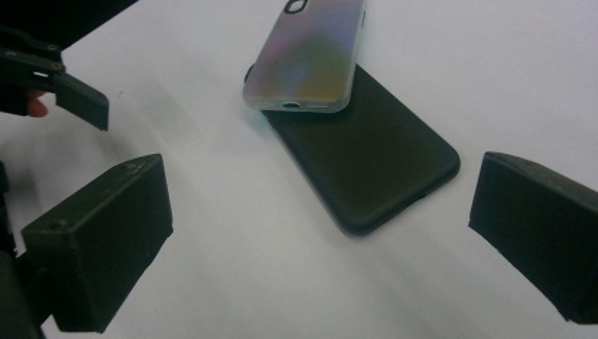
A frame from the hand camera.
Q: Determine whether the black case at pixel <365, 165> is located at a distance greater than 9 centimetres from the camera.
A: Yes.
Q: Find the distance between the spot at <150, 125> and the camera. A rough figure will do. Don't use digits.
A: Twenty-six centimetres.
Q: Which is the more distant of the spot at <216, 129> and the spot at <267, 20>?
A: The spot at <267, 20>.
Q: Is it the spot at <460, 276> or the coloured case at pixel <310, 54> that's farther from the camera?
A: The coloured case at pixel <310, 54>.
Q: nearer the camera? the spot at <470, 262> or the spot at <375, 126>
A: The spot at <470, 262>.
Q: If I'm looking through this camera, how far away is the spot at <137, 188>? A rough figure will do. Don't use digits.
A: Seven centimetres.
